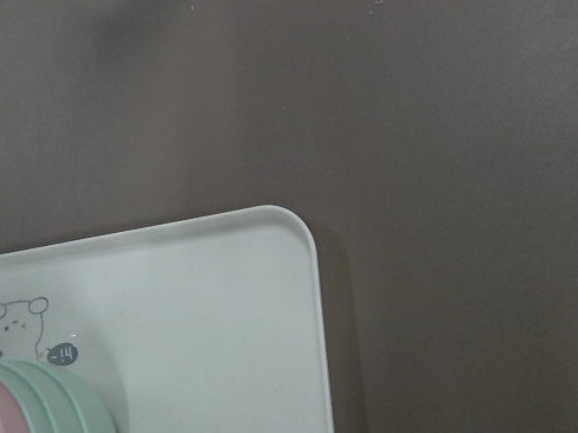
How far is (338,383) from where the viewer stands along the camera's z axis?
12.73 inches

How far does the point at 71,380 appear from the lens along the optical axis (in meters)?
0.34

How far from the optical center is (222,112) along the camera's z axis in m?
0.39

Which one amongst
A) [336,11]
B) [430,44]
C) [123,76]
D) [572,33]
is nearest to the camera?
[572,33]

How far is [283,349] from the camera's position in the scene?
33.8 centimetres

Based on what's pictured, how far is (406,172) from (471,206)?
0.04 metres

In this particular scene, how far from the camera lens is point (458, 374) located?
0.30m

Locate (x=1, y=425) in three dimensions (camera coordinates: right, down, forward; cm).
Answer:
(-14.4, 10.5, 27.6)

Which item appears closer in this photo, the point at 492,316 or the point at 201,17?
the point at 492,316

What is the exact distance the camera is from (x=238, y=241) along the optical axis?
0.36 m

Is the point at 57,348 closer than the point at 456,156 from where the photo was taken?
No

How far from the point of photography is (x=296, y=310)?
339mm

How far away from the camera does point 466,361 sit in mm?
300

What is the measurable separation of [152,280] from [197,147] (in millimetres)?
99

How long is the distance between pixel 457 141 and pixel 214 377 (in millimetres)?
210

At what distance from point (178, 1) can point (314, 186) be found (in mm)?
193

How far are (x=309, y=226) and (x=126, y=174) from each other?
153mm

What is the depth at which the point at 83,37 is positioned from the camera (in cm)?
45.3

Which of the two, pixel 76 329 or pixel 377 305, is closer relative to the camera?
pixel 377 305

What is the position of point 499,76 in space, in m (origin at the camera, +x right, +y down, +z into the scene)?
(0.124, -0.083, 0.321)

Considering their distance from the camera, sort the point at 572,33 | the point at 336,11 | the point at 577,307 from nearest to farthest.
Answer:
the point at 577,307 < the point at 572,33 < the point at 336,11

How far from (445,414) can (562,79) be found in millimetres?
198

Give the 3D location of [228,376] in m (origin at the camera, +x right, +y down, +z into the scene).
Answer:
(-0.039, 0.101, 0.348)
